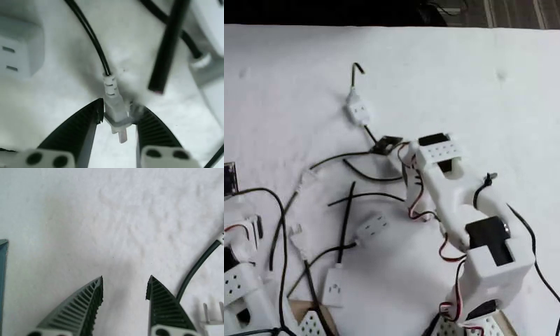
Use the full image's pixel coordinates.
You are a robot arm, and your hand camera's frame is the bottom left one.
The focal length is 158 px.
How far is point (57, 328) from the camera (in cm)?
7.8
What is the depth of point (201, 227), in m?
0.143
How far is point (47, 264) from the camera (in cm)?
16.8
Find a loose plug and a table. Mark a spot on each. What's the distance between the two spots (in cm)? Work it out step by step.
Loose plug: pixel (214, 323), depth ≈ 13.1 cm
Table: pixel (122, 220), depth ≈ 15.9 cm
Difference in the image plane ≈ 11.7 cm
Depth difference = 15.9 - 13.1 = 2.8 cm
Distance = √(difference in the image plane² + depth difference²) = √(11.7² + 2.8²) = 12.0 cm
